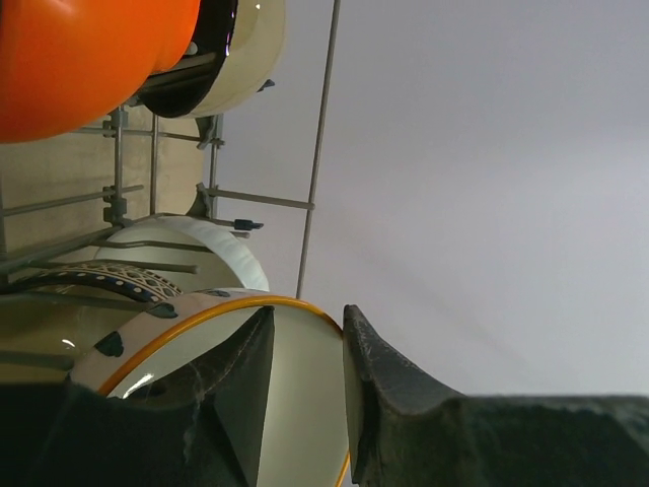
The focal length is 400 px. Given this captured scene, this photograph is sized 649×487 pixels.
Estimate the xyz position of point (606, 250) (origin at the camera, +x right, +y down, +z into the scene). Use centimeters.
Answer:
(37.1, 0.4, 52.2)

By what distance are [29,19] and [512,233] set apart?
0.544m

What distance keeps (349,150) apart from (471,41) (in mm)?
205

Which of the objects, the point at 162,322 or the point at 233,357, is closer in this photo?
the point at 233,357

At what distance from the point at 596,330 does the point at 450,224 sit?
0.831 ft

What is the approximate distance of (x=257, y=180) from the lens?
1.756 feet

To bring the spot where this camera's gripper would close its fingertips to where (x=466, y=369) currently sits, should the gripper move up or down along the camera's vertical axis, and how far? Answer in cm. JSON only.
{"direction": "down", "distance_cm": 15.1}

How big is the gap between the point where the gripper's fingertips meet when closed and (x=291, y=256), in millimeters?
403

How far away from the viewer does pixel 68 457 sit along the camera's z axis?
3.5 cm

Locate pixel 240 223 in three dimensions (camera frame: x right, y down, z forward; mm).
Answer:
(-69, -18, 308)

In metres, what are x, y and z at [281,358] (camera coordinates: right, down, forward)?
(-0.021, 0.050, 0.175)

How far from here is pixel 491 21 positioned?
49.1cm

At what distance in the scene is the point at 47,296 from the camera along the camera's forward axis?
152 mm

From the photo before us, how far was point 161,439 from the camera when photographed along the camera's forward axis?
48 millimetres

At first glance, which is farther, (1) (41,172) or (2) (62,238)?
(2) (62,238)

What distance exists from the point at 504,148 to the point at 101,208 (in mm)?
466

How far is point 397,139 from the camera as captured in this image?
518 mm

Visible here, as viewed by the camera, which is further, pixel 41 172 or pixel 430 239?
pixel 430 239

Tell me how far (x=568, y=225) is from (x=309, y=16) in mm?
435

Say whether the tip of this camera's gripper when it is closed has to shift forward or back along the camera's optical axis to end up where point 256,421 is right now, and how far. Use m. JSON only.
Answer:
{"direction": "back", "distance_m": 0.042}

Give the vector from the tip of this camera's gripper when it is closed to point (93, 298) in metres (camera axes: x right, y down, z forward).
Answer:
(-0.085, -0.004, 0.006)

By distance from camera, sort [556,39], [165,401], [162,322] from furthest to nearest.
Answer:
1. [556,39]
2. [162,322]
3. [165,401]

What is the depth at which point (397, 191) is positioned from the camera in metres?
0.528

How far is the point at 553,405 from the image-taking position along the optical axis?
33 mm

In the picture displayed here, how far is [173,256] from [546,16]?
53.0 cm

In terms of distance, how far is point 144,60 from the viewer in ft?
0.370

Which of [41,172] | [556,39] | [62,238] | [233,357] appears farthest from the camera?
[556,39]
